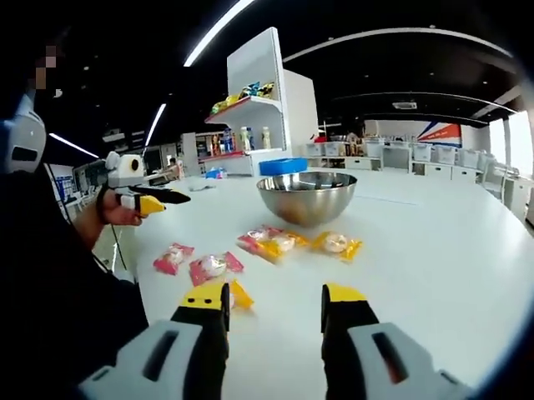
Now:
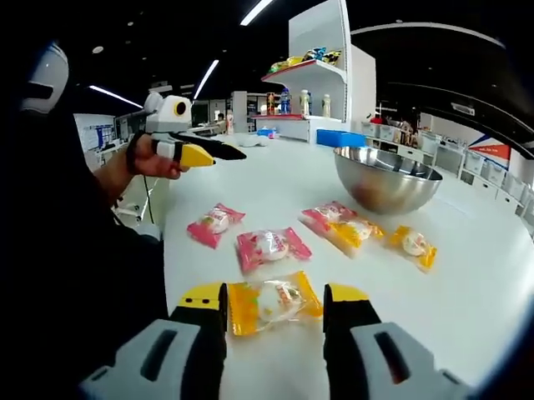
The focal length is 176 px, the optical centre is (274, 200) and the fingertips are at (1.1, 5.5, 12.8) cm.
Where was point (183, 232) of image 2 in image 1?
[151, 267]
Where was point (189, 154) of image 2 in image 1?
[146, 204]
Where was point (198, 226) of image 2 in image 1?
[161, 260]
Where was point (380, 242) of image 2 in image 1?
[305, 248]
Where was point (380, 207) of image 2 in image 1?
[303, 221]
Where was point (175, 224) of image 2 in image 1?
[144, 263]
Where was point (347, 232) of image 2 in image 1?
[272, 247]
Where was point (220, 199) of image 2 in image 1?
[175, 239]
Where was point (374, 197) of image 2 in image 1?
[295, 214]
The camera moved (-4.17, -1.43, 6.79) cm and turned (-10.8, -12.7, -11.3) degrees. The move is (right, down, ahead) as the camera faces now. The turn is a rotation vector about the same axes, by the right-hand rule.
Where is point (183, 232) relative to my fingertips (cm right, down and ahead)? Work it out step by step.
Match in image 1: (151, 267)
Lens distortion: too large to triangulate
Estimated depth ≈ 21.1 cm
Right of the camera ≈ -12.3 cm
Down from the camera ≈ 4.3 cm
Offset = (right, down, depth) − fingertips = (-12.3, 4.3, 21.1) − (1.1, 5.5, 12.8) = (-13.4, -1.2, 8.3) cm
Is that point where the fingertips would close? no
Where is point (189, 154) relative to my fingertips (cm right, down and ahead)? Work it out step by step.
Match in image 1: (146, 204)
Lens distortion: too large to triangulate
Estimated depth ≈ 20.0 cm
Right of the camera ≈ -10.8 cm
Down from the camera ≈ -5.9 cm
Offset = (right, down, depth) − fingertips = (-10.8, -5.9, 20.0) − (1.1, 5.5, 12.8) = (-11.9, -11.4, 7.2) cm
Is that point where the fingertips would close? no
